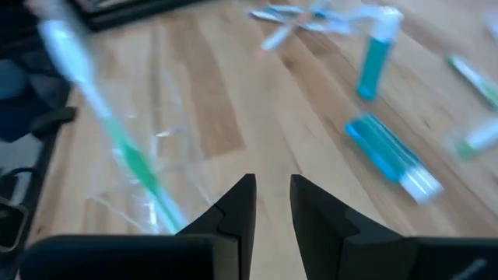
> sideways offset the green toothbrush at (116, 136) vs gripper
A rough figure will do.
7 inches to the left
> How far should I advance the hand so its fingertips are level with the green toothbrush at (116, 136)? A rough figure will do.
8 inches
